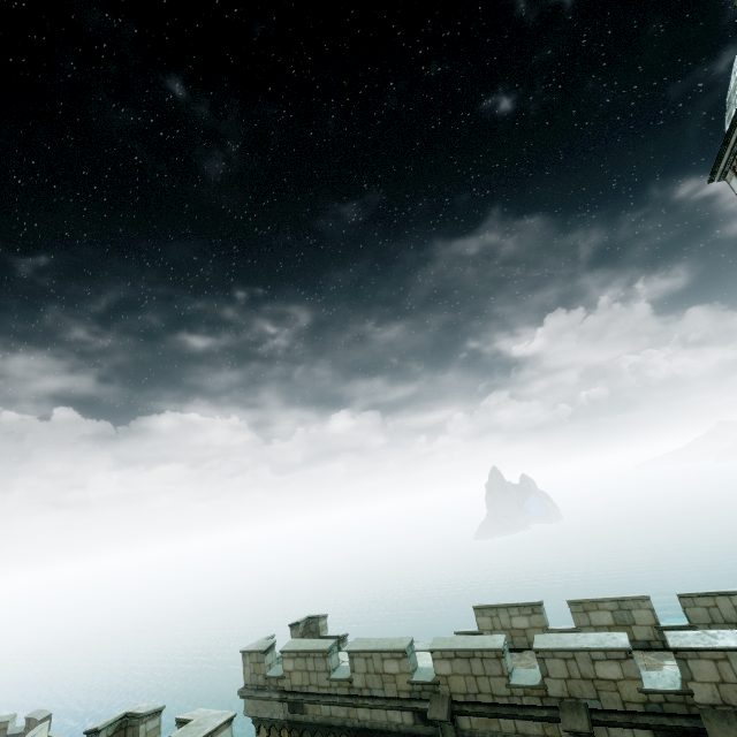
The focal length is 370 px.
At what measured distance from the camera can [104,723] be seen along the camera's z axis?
363 inches

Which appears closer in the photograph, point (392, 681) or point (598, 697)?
point (598, 697)

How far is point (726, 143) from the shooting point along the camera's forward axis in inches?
629

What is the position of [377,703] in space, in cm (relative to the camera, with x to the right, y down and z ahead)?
(26, 1021, 1124)

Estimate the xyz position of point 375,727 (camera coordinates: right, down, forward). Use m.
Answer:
(0.23, 10.92, 11.22)

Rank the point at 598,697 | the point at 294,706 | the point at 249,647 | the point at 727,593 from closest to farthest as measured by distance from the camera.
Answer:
the point at 598,697 < the point at 727,593 < the point at 294,706 < the point at 249,647

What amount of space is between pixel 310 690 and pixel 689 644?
11.2 metres

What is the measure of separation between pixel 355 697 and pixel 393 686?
141 centimetres

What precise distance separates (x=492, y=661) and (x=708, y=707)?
178 inches

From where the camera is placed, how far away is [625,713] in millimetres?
8414

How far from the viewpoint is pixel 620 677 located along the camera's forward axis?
28.5 ft

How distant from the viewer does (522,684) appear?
9.59m

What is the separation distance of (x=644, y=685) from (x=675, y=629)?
3.51 meters

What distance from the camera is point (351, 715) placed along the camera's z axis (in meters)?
11.7

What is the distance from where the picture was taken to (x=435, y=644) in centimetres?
1103

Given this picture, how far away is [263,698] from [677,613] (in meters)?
104

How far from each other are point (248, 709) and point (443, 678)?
8.27m

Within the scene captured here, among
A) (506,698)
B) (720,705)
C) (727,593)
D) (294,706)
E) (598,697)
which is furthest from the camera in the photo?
(294,706)

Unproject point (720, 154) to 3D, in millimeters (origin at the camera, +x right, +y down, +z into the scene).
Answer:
(15797, -9592, 16547)

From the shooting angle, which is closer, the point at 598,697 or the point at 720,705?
the point at 720,705

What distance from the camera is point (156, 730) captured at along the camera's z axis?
9.56 metres

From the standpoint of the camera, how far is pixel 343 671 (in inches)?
488

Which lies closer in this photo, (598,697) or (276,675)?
(598,697)
